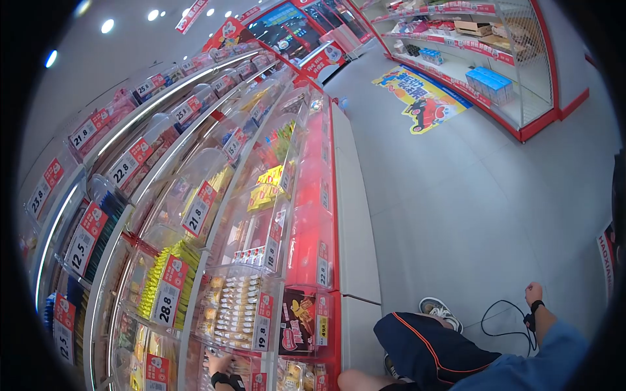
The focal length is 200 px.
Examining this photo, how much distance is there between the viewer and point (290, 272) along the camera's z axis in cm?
85.6

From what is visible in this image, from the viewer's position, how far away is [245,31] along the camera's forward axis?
146.0 cm

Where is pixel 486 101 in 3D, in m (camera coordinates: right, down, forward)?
(0.965, -0.577, 0.770)

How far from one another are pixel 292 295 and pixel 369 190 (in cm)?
91.6

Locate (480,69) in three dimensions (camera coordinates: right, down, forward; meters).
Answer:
(0.983, -0.808, 0.741)

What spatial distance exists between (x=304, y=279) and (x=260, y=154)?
71.4 centimetres

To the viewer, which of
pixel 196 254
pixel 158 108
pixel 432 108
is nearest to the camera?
pixel 196 254

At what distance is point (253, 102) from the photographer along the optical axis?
1.13m

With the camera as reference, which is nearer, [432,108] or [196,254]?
[196,254]

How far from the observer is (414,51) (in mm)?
1535

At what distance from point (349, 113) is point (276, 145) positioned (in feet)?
4.46

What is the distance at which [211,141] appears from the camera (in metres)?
1.00

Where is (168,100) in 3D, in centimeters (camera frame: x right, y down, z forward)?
(-84.8, -54.4, 75.1)

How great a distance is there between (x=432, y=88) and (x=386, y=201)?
1122 millimetres

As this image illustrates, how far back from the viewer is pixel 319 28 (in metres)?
2.96

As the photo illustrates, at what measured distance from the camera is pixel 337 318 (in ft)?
1.95

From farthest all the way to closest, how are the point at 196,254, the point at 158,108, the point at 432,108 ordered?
1. the point at 432,108
2. the point at 158,108
3. the point at 196,254

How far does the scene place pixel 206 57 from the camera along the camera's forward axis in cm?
79.1

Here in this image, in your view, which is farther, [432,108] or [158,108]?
[432,108]

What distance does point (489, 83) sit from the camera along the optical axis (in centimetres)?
66.9

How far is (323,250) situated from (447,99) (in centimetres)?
142.0

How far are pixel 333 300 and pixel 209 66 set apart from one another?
1.32 metres
